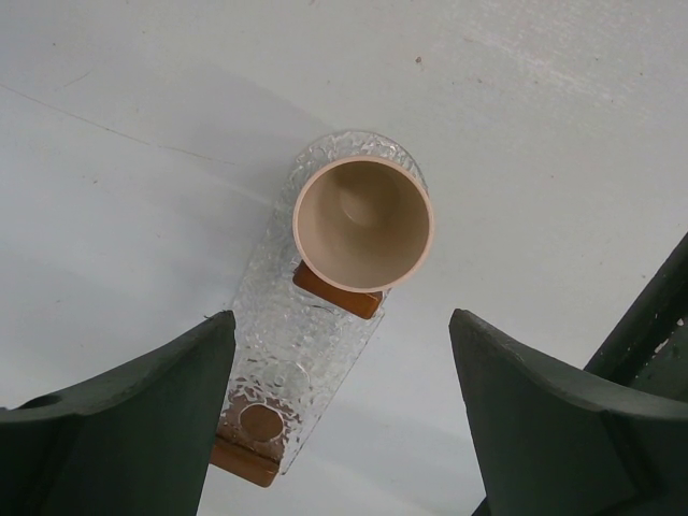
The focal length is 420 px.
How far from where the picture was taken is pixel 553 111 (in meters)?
0.31

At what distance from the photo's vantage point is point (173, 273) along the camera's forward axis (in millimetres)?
373

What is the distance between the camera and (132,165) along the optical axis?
1.134ft

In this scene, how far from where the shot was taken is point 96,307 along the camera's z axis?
391 millimetres

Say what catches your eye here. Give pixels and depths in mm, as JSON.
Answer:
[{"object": "beige cup", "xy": [364, 225], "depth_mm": 339}]

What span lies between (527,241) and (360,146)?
0.15 metres

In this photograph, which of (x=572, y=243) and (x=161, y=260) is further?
(x=161, y=260)

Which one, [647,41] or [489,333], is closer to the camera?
[489,333]

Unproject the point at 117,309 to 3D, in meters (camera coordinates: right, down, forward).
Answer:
(-0.215, 0.045, 0.390)

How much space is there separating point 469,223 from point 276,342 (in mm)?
197

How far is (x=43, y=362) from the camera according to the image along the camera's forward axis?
416 millimetres

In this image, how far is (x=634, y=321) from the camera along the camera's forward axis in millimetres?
353

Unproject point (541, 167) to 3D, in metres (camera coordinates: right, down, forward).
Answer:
(0.148, -0.072, 0.319)

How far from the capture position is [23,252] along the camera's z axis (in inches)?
14.92

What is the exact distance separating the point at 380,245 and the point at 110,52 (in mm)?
255

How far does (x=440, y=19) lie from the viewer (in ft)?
0.96

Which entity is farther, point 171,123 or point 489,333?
point 171,123

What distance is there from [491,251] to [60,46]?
375 millimetres
